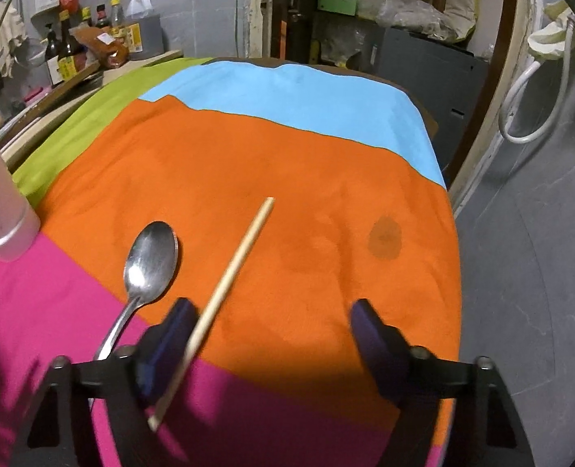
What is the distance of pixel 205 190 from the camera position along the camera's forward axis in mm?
162

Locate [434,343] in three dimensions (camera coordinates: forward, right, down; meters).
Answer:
(0.109, 0.081, 0.059)

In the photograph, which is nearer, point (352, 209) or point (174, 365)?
point (174, 365)

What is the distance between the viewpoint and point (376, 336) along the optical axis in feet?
0.277

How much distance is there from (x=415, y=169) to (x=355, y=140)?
58mm

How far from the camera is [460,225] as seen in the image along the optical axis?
2.526 ft

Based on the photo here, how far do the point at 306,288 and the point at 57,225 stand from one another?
0.191m

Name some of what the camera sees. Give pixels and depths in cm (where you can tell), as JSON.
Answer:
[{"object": "dark stain", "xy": [385, 240], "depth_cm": 14.6}, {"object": "grey floor", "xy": [537, 288]}, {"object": "metal spoon", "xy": [147, 276], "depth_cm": 11.4}]

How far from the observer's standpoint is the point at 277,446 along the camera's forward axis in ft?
0.248

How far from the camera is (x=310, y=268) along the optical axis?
131mm

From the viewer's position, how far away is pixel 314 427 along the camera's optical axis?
8.2cm

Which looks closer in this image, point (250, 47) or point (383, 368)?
point (383, 368)

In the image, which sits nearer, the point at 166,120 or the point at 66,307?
the point at 66,307

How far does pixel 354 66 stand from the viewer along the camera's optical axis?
47.31 inches

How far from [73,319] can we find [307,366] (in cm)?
13.1

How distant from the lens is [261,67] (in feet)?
0.996

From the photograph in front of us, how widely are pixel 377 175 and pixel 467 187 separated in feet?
2.363

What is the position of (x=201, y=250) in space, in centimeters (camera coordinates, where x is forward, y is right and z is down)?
(13.4, -4.8, 1.0)
